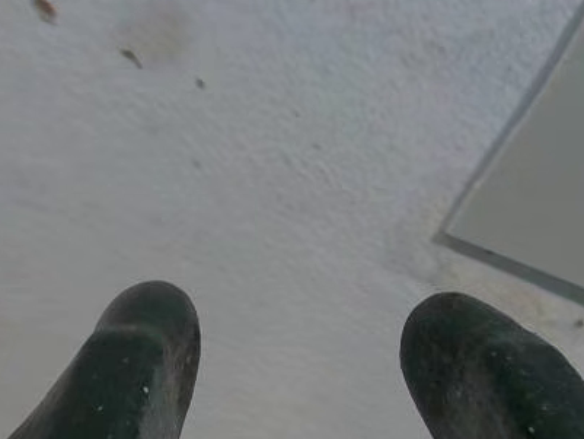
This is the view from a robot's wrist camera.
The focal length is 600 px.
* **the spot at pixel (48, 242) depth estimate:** 26.1 centimeters
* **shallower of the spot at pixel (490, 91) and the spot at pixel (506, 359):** the spot at pixel (506, 359)
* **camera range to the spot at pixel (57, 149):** 24.4 centimeters
